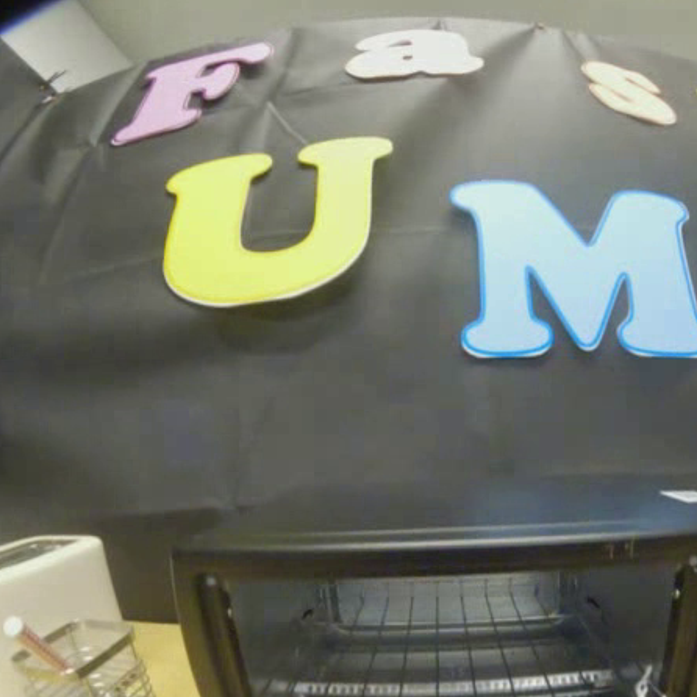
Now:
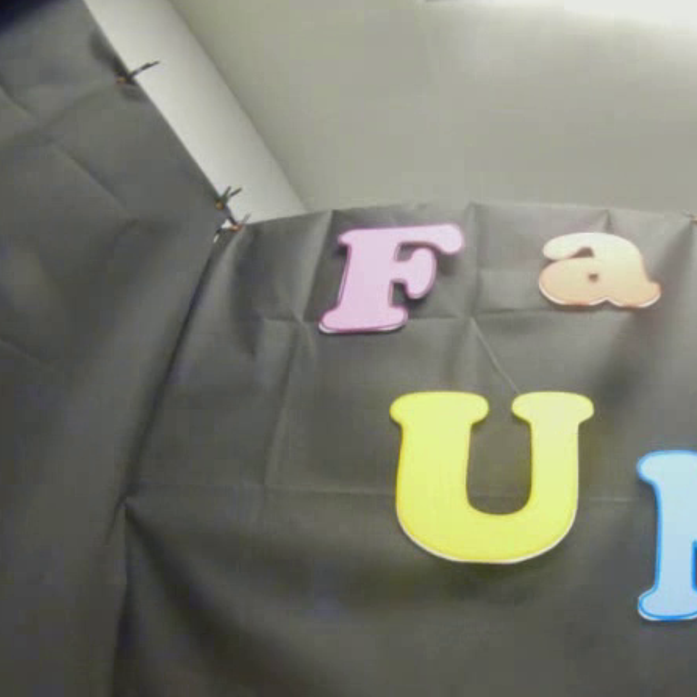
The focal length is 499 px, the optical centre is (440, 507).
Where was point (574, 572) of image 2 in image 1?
[376, 309]
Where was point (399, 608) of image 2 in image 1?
[165, 379]
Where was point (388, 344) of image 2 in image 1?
[178, 139]
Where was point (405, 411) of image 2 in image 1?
[182, 182]
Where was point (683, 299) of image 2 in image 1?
[513, 71]
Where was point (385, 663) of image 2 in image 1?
[155, 449]
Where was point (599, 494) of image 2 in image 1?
[403, 225]
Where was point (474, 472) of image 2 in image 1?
[251, 218]
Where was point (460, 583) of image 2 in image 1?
[238, 336]
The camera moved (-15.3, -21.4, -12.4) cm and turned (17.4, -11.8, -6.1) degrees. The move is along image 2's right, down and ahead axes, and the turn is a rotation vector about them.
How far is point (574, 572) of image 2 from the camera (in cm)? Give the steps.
Same point in image 1: (376, 309)
Lens distortion: too large to triangulate
Depth by eye ≈ 76.5 cm
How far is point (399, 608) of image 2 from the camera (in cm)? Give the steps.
Same point in image 1: (165, 379)
Lens distortion: too large to triangulate
Depth by eye ≈ 77.7 cm
